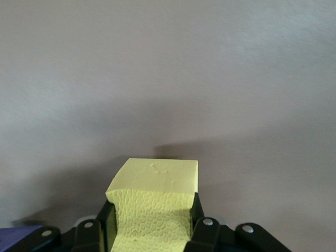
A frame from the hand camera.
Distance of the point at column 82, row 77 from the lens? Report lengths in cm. 22 cm
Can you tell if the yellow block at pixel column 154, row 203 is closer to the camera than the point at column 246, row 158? yes
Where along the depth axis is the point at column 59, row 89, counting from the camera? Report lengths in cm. 22 cm
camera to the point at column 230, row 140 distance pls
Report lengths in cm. 22 cm
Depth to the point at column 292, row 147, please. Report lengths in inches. 8 in
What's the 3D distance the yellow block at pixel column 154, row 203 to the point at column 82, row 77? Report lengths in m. 0.15 m
